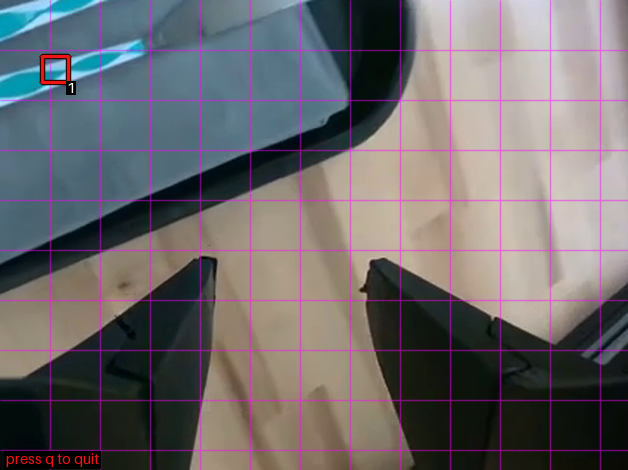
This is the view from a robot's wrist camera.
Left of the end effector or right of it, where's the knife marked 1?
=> Left.
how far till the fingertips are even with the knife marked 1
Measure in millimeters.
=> Roughly 106 millimetres.
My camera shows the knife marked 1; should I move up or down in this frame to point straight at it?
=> Up.
